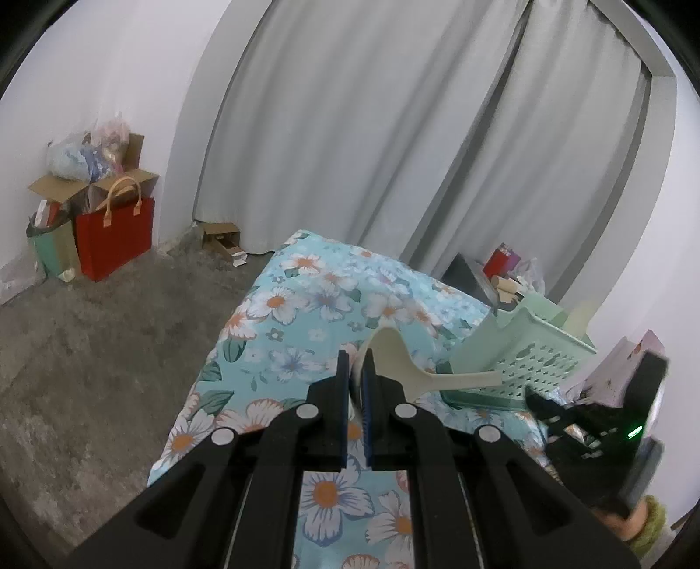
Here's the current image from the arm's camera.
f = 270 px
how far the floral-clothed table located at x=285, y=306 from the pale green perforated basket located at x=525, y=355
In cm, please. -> 25.6 cm.
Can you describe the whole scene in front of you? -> I see a table covered with a light blue floral cloth, with a pale green perforated basket on it and a cream ladle-like utensil at my gripper. Behind the table hang long grey curtains, and to the left a red bag and open cardboard boxes with plastic bags sit on a bare grey floor. At the lower right, part of a person's hand is visible near another black device.
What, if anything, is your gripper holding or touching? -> My gripper is holding a cream-coloured ladle-like utensil.
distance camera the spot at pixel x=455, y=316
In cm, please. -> 40.4 cm.
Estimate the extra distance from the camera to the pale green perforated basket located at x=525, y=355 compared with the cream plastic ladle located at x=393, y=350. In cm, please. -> 8.2 cm.
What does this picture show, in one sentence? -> It shows a black gripper with a cream utensil over a flower-patterned tablecloth, in a room with grey curtains, a green basket and some bags and boxes by the wall.
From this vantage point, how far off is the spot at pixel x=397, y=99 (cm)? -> 87.7 cm.
